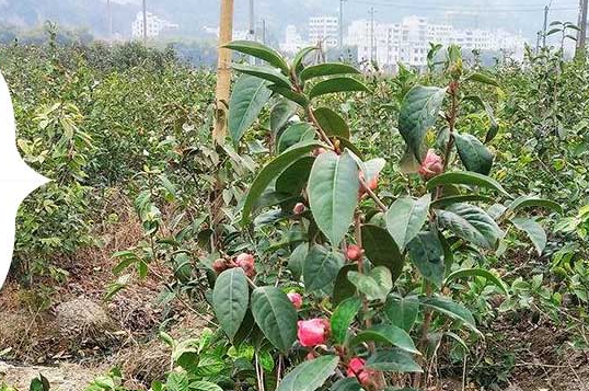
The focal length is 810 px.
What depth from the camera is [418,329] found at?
1.85 metres

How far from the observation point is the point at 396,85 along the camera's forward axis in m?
3.38

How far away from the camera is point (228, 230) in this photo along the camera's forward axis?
208cm

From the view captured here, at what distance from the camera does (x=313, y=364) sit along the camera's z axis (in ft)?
3.91

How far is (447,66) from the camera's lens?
138 centimetres

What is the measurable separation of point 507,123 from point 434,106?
2487 mm

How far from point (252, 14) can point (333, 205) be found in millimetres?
18575

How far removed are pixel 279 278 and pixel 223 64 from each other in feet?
1.89

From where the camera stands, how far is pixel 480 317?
7.55 feet

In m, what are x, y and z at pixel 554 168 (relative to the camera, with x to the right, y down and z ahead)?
(0.95, -0.10, 2.97)

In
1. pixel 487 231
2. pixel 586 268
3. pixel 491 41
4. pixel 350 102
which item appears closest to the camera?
pixel 487 231

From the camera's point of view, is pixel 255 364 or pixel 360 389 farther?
pixel 255 364

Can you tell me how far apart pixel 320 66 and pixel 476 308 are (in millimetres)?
1238

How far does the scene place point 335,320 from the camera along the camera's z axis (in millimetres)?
1225

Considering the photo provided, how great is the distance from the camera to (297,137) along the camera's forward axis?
1305mm

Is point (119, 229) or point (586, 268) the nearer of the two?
point (586, 268)

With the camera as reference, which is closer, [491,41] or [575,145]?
[575,145]

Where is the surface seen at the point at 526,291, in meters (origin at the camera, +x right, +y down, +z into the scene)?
(0.63, 0.26, 2.24)

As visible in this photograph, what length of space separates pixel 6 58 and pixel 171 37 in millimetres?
14434

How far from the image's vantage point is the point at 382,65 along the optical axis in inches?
194

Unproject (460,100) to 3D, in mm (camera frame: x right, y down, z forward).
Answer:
(274, -158, 1348)

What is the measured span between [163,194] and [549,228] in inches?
51.6

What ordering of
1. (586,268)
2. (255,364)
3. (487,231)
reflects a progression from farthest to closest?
(586,268), (255,364), (487,231)
